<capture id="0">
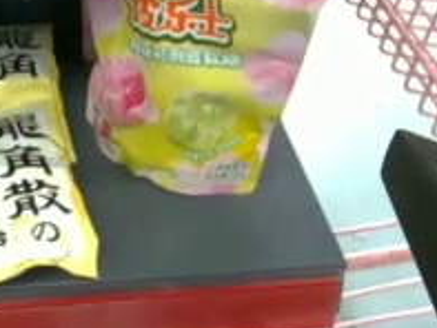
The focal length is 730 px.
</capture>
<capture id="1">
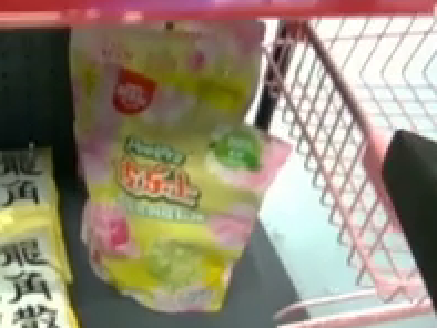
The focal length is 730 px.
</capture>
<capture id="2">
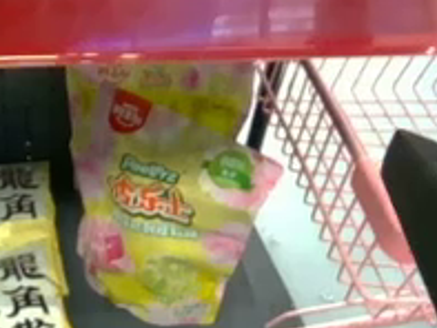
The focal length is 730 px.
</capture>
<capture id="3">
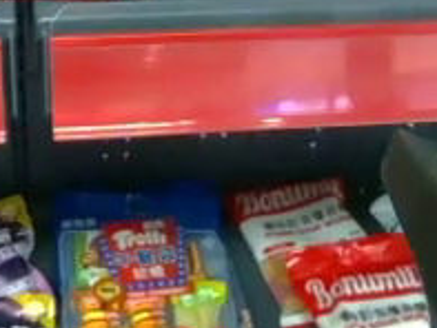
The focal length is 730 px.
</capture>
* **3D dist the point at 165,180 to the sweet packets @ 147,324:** 170 millimetres
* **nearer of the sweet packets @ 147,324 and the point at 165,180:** The sweet packets @ 147,324
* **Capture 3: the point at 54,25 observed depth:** 259 millimetres
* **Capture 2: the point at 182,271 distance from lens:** 601 millimetres
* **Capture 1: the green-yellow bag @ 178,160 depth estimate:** 551 millimetres
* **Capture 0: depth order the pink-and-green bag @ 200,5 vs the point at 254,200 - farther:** The point at 254,200
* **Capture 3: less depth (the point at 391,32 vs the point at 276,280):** The point at 391,32
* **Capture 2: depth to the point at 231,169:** 557 millimetres
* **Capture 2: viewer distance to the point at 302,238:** 1289 millimetres
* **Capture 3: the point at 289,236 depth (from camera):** 701 millimetres
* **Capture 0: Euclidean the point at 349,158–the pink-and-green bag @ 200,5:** 790 millimetres
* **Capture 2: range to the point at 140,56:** 312 millimetres
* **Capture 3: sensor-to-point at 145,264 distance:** 627 millimetres
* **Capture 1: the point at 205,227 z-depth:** 570 millimetres
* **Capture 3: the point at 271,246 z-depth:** 688 millimetres
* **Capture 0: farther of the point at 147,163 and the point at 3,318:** The point at 147,163
